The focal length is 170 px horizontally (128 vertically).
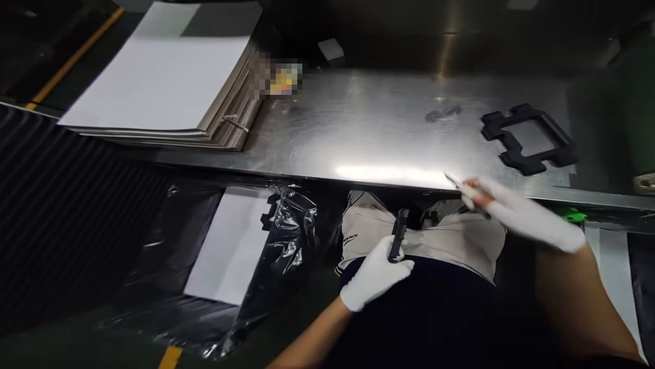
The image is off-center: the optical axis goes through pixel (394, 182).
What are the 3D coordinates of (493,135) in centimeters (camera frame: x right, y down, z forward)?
(20.2, -12.8, 33.9)

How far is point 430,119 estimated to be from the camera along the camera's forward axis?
1.227 ft

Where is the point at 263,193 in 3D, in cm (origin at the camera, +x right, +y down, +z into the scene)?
(-48.9, 5.0, 62.2)

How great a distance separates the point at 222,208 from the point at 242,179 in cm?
26.0

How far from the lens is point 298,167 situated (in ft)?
1.192

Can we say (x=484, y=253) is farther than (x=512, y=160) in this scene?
Yes

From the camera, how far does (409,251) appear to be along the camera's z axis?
413mm

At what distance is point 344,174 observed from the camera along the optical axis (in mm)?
349

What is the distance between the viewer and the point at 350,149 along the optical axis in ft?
1.192

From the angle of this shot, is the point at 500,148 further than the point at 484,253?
No

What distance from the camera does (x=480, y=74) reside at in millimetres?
431

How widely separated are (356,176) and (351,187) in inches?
12.47

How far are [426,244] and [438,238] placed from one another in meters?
0.036

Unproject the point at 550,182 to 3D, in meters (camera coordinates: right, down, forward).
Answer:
(0.297, -0.003, 0.317)

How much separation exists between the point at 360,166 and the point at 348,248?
32.0 cm

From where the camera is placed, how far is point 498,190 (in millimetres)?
235

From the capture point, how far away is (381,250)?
0.302m

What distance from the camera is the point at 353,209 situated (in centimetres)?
54.3

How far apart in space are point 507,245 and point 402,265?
1.080 ft

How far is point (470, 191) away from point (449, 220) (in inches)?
9.99
